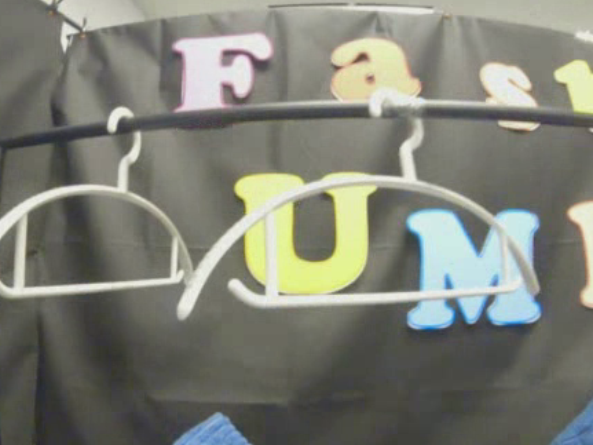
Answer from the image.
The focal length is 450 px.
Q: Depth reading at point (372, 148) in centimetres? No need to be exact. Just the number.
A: 107
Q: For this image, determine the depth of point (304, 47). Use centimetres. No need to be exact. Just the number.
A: 118
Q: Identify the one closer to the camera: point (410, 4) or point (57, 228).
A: point (57, 228)
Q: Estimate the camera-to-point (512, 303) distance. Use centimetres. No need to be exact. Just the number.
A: 93
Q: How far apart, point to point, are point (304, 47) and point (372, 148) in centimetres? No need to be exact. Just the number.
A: 40
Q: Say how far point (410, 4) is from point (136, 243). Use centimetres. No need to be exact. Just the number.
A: 272
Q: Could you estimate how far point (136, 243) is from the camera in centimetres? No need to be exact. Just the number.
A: 98
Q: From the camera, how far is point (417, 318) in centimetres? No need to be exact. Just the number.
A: 92
